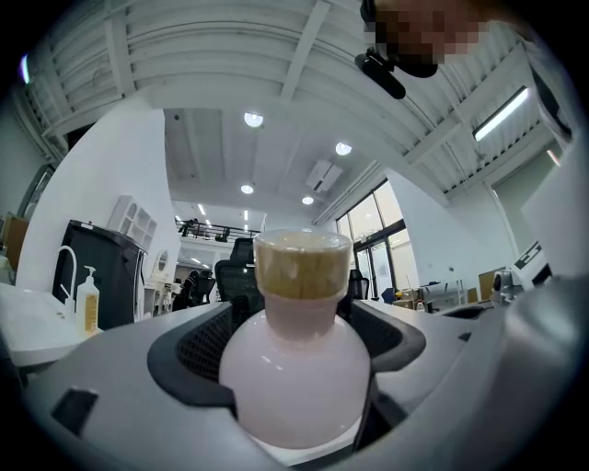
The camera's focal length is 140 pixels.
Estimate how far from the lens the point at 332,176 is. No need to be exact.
roughly 506 centimetres
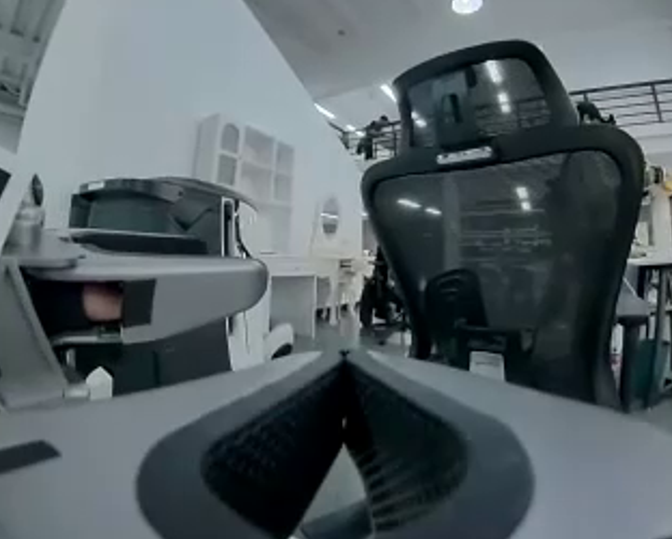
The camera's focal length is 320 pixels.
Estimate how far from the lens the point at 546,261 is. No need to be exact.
roughly 49 centimetres
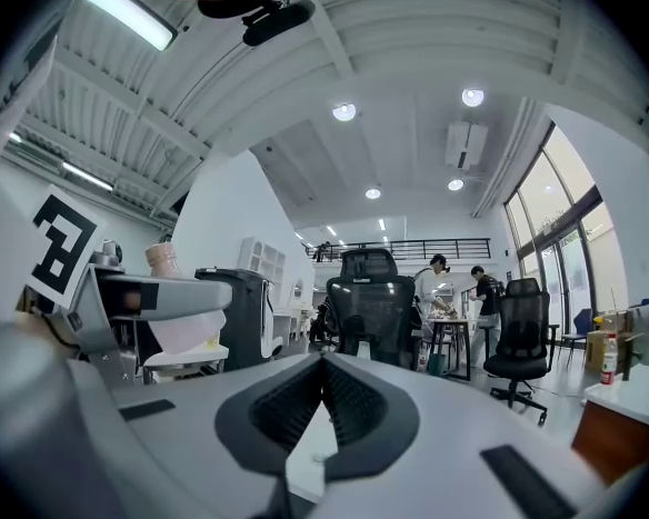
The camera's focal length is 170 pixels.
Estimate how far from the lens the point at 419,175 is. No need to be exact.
roughly 487 centimetres
